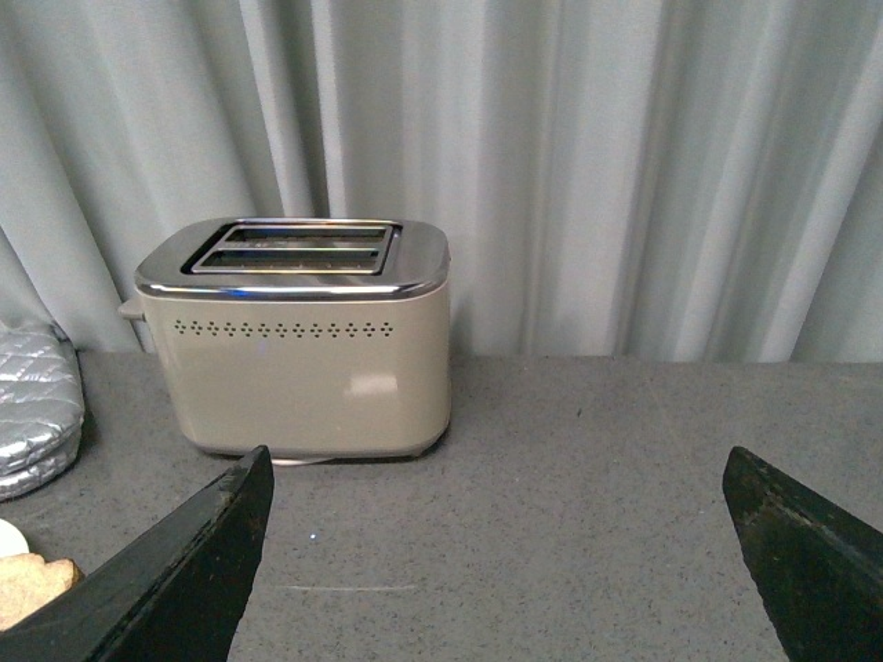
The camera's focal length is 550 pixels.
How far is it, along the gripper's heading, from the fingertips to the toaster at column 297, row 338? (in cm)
28.8
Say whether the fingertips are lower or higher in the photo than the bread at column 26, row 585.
higher
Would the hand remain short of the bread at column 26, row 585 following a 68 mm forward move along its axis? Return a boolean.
true
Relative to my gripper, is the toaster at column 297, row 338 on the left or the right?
left
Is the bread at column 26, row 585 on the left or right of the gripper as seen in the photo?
left
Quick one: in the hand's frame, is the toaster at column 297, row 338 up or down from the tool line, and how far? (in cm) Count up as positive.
-14.1
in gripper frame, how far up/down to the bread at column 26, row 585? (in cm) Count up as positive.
-26.2
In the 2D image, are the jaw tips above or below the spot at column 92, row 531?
above
